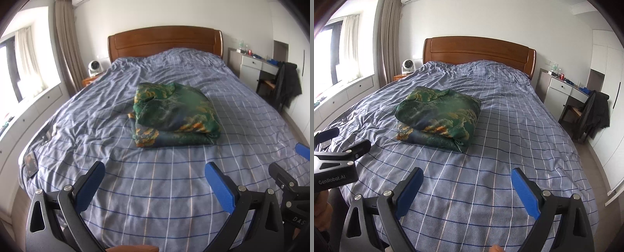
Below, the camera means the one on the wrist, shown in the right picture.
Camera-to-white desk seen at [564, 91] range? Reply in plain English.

The estimated depth of the white desk seen at [564, 91] from the camera is 125.9 centimeters.

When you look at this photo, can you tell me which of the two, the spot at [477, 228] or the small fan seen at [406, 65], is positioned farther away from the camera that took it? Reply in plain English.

As for the spot at [477, 228] and the small fan seen at [406, 65], the farther away is the small fan seen at [406, 65].

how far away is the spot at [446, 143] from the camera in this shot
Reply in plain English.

Along the camera's viewing axis, the spot at [446, 143] is 35.9 centimeters out.

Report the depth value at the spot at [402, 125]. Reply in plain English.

The spot at [402, 125] lies at roughly 37.3 centimeters from the camera.

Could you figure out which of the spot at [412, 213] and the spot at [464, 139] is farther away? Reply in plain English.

Of the spot at [412, 213] and the spot at [464, 139], the more distant from the viewpoint is the spot at [464, 139].

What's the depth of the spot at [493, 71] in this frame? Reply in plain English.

The estimated depth of the spot at [493, 71] from the camera is 135.3 centimeters.

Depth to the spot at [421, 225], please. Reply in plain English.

Relative to the camera, the spot at [421, 225] sits at a depth of 17.3 centimeters.

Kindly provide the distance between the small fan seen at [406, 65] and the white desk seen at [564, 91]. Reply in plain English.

A straight line from the small fan seen at [406, 65] to the white desk seen at [564, 91] would be 278.6 centimeters long.

